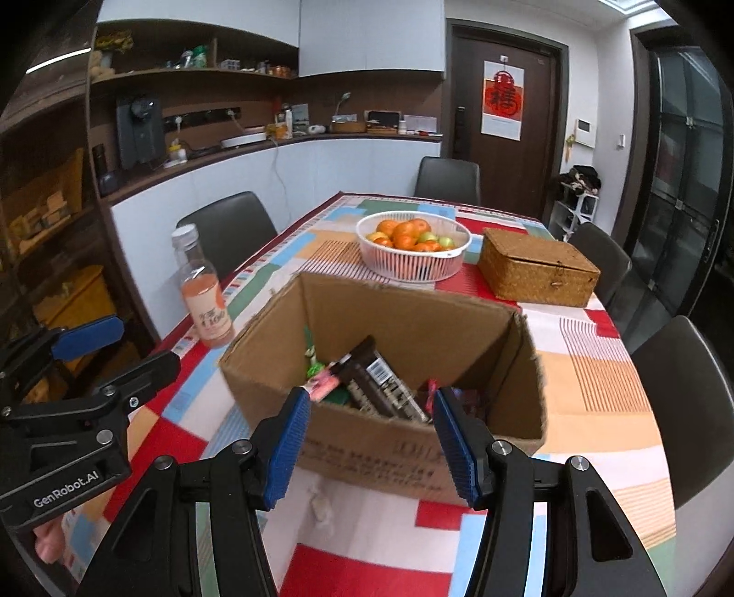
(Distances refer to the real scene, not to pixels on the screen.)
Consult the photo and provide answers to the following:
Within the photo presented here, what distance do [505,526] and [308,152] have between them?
6.861 ft

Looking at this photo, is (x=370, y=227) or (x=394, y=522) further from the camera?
(x=370, y=227)

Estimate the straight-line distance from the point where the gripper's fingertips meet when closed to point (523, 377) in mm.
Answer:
147

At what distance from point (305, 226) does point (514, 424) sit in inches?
30.55

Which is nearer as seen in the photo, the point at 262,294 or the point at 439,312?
the point at 439,312

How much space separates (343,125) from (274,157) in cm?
69.4

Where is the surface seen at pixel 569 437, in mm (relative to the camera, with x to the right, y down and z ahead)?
(258, 158, 279)

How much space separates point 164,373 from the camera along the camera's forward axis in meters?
0.11

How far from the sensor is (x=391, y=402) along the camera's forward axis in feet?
0.93

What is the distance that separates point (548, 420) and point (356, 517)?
0.881 ft

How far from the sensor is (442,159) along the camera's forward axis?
4.897 feet

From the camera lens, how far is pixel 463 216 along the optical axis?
927 mm

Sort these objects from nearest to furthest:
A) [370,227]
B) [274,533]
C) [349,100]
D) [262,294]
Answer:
[274,533] < [262,294] < [370,227] < [349,100]

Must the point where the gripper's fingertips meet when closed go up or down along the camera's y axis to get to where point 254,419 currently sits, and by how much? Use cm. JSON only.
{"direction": "down", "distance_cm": 5.0}

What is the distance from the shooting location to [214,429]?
296 millimetres

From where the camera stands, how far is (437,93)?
156.7cm

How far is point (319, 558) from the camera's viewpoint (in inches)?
7.49

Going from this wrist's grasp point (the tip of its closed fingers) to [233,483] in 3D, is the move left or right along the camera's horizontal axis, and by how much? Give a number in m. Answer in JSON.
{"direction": "left", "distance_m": 0.038}

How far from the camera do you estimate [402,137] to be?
1625 millimetres

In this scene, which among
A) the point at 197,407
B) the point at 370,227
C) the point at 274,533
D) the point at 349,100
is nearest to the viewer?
the point at 274,533

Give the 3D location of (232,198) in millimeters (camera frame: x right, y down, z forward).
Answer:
(-484, -411, 841)

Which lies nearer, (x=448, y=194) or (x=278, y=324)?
(x=278, y=324)

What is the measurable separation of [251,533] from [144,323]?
1201 mm

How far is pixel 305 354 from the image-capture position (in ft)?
1.10

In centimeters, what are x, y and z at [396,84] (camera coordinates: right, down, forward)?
(18.8, -172.7, 158.2)

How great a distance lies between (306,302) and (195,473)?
25.7cm

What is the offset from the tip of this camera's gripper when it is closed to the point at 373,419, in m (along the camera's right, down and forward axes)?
(0.000, 0.023, 0.026)
